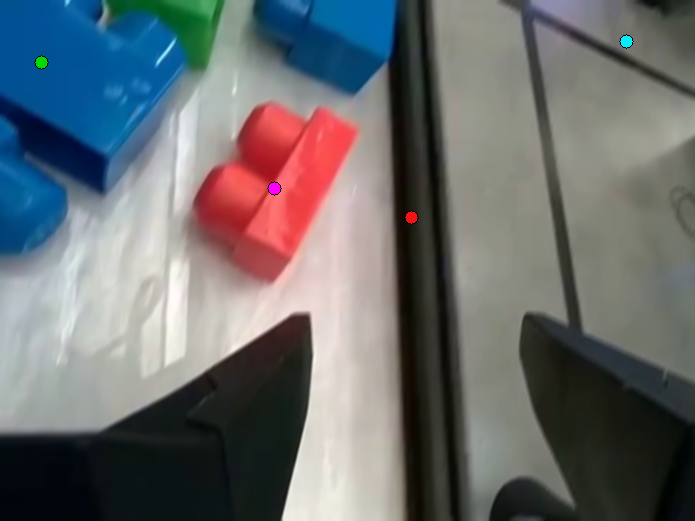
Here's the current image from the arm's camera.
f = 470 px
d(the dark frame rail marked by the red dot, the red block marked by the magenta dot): 7.4 centimetres
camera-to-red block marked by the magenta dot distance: 17.5 centimetres
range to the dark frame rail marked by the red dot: 22.1 centimetres
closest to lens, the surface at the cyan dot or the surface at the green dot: The surface at the green dot
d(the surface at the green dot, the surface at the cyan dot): 276.2 centimetres
